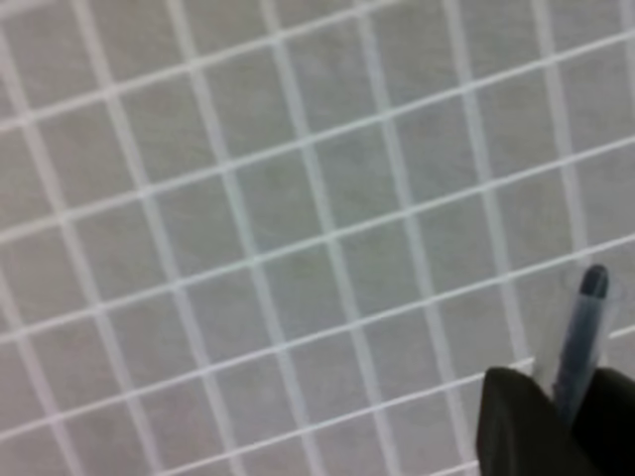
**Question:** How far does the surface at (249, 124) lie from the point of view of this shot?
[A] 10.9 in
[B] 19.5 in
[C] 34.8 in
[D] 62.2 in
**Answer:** [A]

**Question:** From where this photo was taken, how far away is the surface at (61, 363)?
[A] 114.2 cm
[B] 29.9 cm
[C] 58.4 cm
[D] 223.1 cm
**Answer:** [B]

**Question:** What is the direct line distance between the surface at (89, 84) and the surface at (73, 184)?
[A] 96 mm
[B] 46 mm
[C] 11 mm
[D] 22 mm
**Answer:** [B]

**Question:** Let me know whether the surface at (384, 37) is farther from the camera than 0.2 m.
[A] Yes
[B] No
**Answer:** [A]

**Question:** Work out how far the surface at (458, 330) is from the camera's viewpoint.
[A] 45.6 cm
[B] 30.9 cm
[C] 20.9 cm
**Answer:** [B]

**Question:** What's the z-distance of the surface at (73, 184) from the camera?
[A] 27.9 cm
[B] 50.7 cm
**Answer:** [A]

